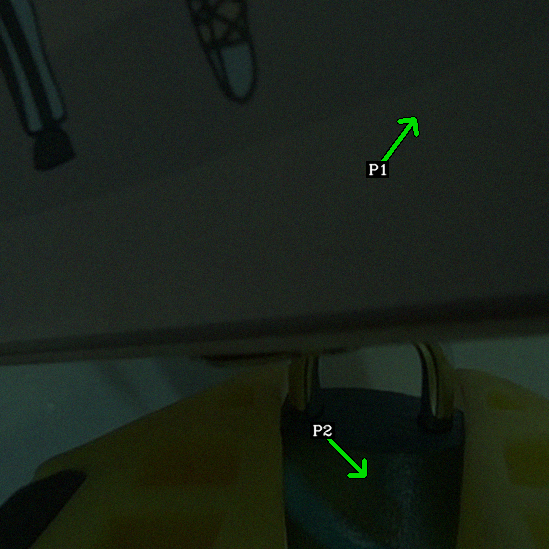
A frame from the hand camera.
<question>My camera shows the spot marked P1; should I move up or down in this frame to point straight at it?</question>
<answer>Up</answer>
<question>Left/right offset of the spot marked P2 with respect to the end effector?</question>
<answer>Left 0.1 cm</answer>
